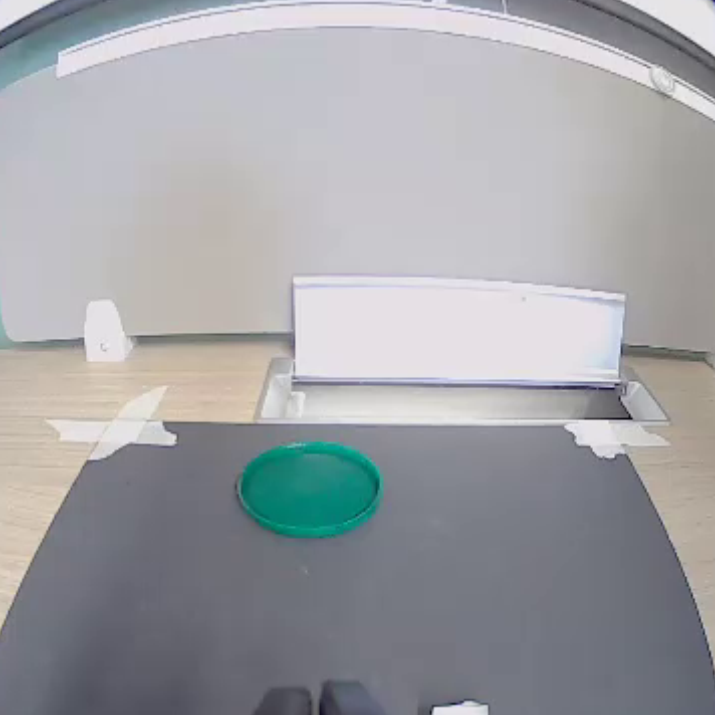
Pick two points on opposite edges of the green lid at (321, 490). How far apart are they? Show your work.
Actual size ≈ 8.7 cm
Endpoints: (240, 490), (382, 490)
Apparent size = 382 - 240 = 142 px
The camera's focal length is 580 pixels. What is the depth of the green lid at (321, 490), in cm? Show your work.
Distance from the camera = focal length · actual size / apparent size = 580 · 8.7 / 142 = 35.5 cm
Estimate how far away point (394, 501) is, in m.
0.337
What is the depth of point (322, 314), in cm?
49.5
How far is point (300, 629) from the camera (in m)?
0.252
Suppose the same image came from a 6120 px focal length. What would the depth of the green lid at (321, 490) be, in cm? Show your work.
Distance from the camera = focal length · actual size / apparent size = 6120 · 8.7 / 142 = 375.0 cm
